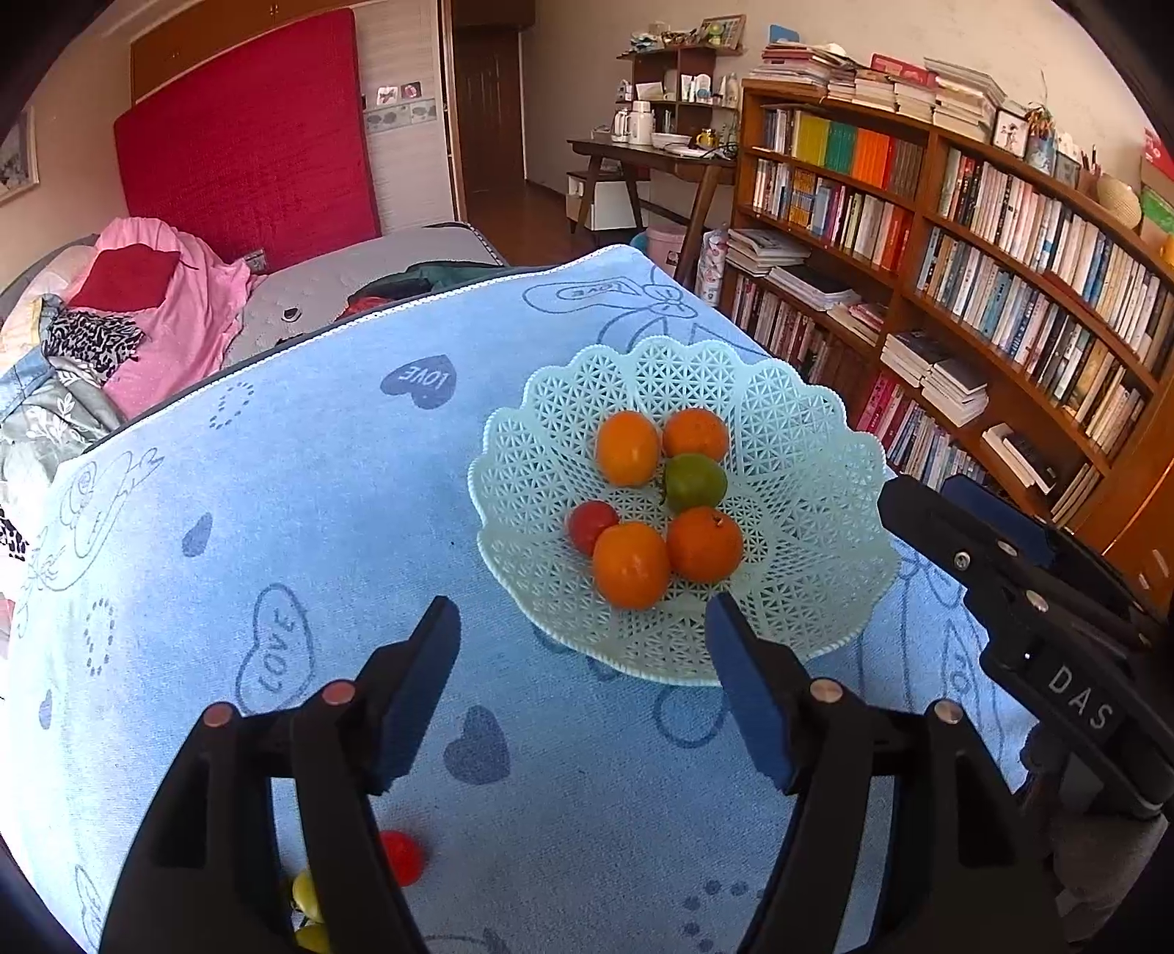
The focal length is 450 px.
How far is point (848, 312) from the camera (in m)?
1.23
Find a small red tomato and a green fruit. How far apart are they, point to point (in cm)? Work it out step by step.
Small red tomato: at (591, 525), depth ≈ 22.2 cm
Green fruit: at (694, 481), depth ≈ 22.9 cm
Offset in the image plane ≈ 5.8 cm
Depth offset = 22.9 - 22.2 = 0.7 cm
Total distance = √(offset in the image plane² + depth offset²) = √(5.8² + 0.7²) = 5.8 cm
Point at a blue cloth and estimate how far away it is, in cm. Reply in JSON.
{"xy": [294, 529], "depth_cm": 24.7}
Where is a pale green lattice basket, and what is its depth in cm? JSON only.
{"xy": [808, 470], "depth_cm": 24.7}
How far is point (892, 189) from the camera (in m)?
0.89
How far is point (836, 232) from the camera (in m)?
1.17
